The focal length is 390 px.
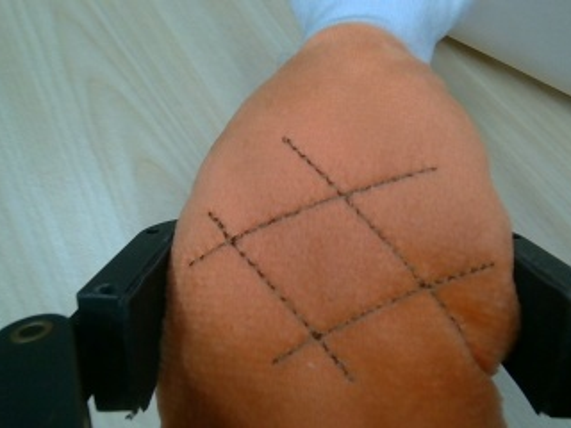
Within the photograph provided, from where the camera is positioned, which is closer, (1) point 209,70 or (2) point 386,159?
(2) point 386,159

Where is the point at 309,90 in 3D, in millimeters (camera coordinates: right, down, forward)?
(5, -24, 75)

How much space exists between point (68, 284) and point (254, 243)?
9.6 centimetres

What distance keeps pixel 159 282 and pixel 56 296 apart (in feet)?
0.26

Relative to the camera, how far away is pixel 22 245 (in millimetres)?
137

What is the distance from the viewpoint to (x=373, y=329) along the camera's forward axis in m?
0.06

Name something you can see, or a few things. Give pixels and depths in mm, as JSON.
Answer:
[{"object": "bin", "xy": [570, 54], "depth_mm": 125}, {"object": "toy", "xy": [347, 268], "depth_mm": 65}]

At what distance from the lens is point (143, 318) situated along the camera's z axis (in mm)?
70

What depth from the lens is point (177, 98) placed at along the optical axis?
0.15m

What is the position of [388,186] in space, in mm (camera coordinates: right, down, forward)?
(18, -5, 67)

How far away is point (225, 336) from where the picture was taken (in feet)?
0.22

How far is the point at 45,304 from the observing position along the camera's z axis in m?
0.13

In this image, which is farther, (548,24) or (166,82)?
(166,82)

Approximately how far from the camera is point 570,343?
65mm

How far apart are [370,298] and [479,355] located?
0.02 meters

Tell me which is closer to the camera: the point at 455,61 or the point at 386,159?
the point at 386,159

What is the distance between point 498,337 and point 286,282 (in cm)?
3.9

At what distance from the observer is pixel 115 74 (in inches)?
6.20
